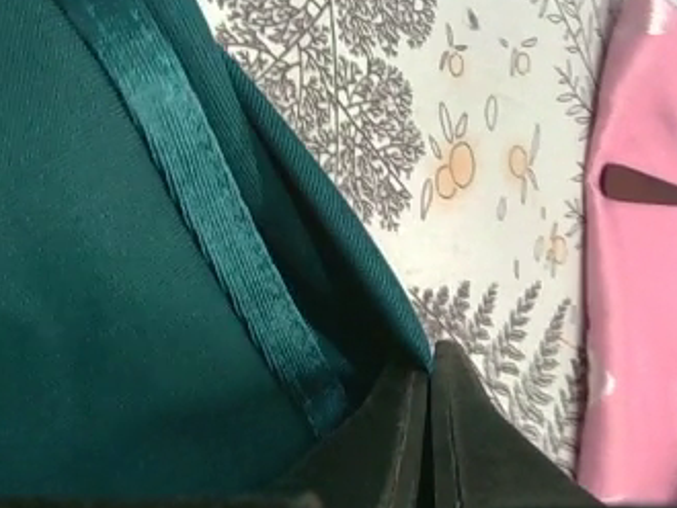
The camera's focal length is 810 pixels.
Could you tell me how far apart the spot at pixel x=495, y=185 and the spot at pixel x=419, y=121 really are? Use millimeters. 34 mm
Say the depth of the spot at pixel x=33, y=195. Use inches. 4.3 in
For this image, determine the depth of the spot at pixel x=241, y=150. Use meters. 0.130 m
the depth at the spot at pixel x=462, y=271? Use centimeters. 20.3 cm
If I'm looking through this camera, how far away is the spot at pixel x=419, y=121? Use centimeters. 18.8 cm
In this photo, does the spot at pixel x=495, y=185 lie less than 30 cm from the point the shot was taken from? yep
